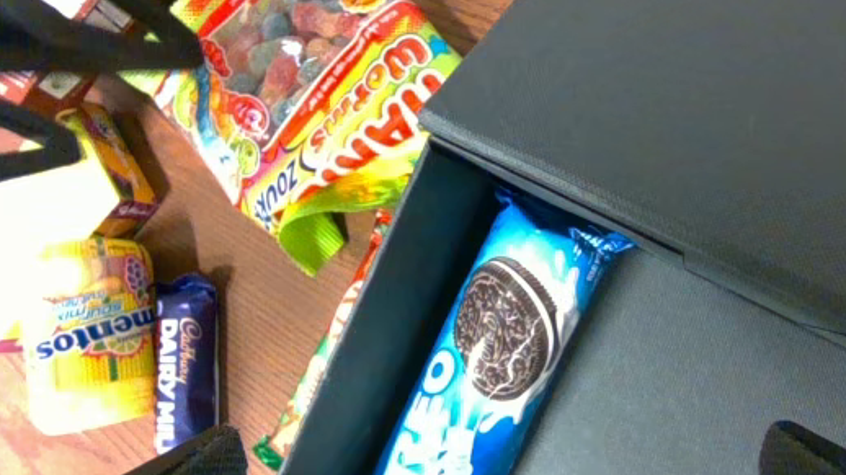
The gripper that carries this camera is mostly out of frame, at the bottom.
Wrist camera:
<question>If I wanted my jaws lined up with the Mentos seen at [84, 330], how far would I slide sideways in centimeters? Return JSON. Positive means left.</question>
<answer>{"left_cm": 19.9}</answer>
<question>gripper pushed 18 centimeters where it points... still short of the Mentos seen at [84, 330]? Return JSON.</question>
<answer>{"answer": false}</answer>
